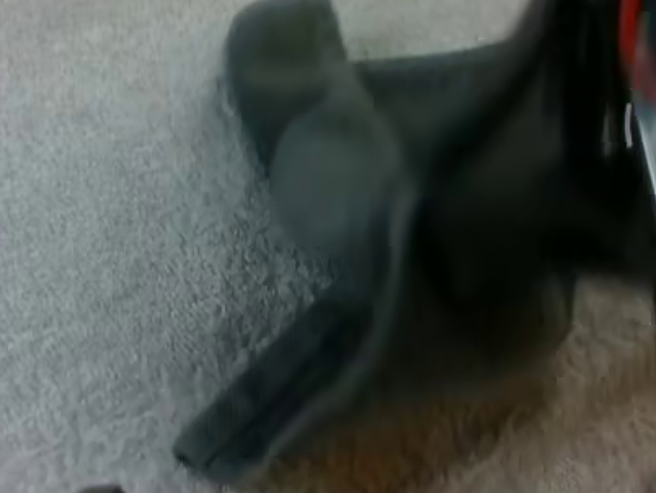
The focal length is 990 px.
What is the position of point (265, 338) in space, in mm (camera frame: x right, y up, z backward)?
(-23, -35, -376)

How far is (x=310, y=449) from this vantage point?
1.178 feet

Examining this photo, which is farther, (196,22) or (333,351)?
(196,22)

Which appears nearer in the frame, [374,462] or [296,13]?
[374,462]

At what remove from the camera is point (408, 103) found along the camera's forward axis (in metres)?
0.408

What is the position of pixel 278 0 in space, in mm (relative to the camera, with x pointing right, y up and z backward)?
(-22, 111, -450)

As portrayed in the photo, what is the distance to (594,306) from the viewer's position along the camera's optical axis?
1.303 feet

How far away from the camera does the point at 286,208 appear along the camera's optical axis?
393mm

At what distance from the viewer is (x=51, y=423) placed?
1.158 feet

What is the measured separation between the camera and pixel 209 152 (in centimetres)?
41.0

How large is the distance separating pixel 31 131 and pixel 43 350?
0.094 meters

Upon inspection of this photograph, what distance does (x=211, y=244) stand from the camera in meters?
0.391

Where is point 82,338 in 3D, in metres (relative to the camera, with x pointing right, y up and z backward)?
(-0.089, -0.033, -0.368)

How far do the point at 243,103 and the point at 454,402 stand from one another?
150mm

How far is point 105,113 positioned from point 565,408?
219mm

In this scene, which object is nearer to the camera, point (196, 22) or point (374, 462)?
point (374, 462)

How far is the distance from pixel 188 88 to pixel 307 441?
0.159 metres

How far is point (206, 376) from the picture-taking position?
0.366 m

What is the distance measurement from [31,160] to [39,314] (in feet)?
0.216

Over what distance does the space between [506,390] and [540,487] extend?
0.124ft

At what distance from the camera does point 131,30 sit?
43.4 centimetres
